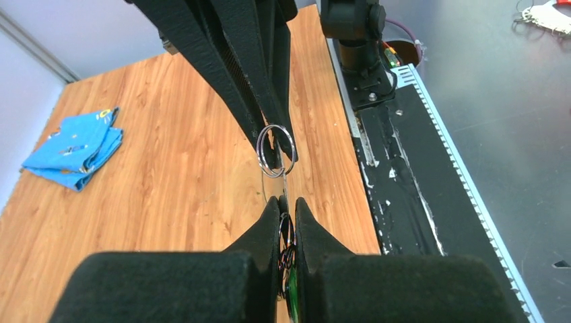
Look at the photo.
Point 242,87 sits 5 inches from the camera.
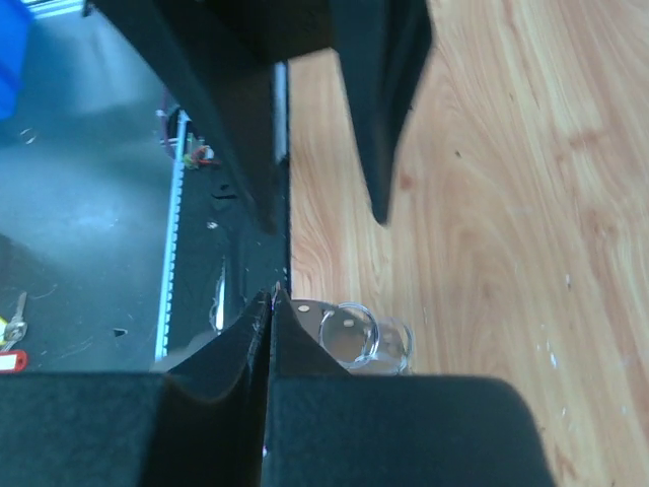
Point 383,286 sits 16 inches from the camera.
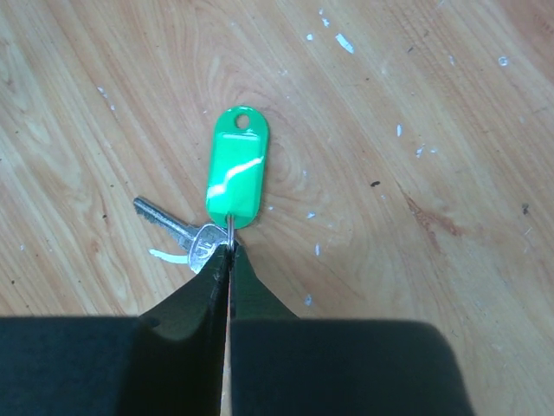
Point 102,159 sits 6 inches from the camera.
